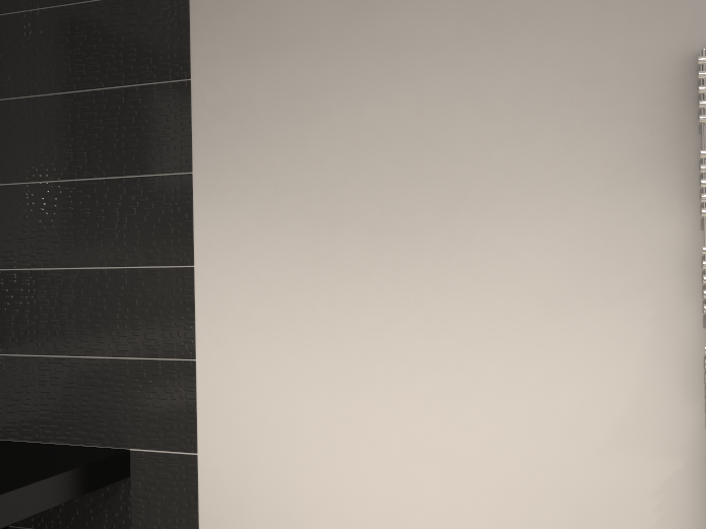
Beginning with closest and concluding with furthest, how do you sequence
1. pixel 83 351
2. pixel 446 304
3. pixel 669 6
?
pixel 669 6
pixel 446 304
pixel 83 351

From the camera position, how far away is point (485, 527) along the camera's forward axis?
7.83 ft

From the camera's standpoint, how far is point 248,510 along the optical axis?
2.62m

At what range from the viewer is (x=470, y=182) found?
7.83ft

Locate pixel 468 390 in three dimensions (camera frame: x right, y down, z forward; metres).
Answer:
(0.31, 0.33, 2.40)

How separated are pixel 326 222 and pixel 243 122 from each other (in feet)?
1.30

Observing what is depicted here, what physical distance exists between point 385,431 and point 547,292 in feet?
1.90

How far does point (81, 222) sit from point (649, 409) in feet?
5.74

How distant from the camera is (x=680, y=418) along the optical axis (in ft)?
7.28

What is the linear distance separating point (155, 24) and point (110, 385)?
3.67 feet

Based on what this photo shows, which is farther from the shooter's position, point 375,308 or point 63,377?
point 63,377

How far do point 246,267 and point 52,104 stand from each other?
87 cm

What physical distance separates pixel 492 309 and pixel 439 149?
0.45m

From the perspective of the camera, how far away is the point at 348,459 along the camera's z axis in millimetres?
2514

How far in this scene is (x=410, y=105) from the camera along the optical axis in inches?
96.1

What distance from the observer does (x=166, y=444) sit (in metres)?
2.71

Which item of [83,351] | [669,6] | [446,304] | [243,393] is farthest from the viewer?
[83,351]

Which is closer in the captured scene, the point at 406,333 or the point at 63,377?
the point at 406,333

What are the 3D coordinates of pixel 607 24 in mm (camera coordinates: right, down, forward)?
(636, -599, 2263)

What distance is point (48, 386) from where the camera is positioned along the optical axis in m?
2.86

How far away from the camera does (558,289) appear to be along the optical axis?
7.59ft

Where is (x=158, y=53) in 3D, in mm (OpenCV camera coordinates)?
(-589, -642, 2705)

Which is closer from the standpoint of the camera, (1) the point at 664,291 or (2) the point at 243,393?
(1) the point at 664,291
